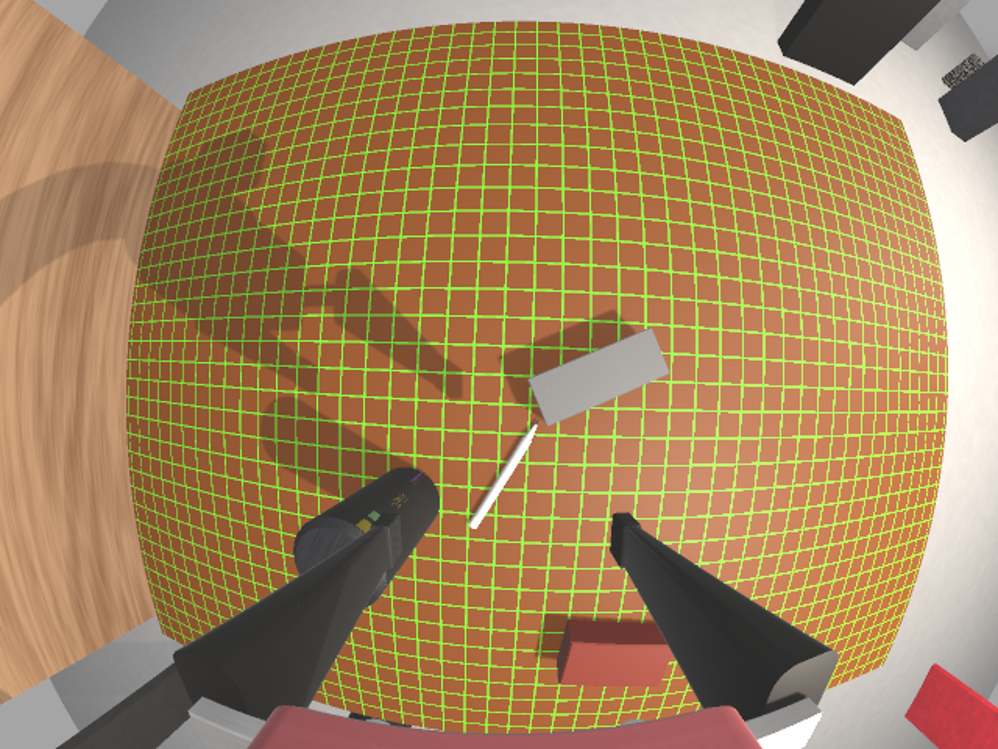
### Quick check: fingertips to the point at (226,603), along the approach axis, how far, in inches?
Approximately 6.4 inches.

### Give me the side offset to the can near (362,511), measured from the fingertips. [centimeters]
Just about 7.5 centimeters left.

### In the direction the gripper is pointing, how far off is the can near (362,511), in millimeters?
39 millimeters more.

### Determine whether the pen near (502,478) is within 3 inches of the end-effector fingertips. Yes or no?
No.

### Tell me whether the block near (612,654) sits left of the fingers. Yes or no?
No.

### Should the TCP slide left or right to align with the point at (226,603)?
Left.

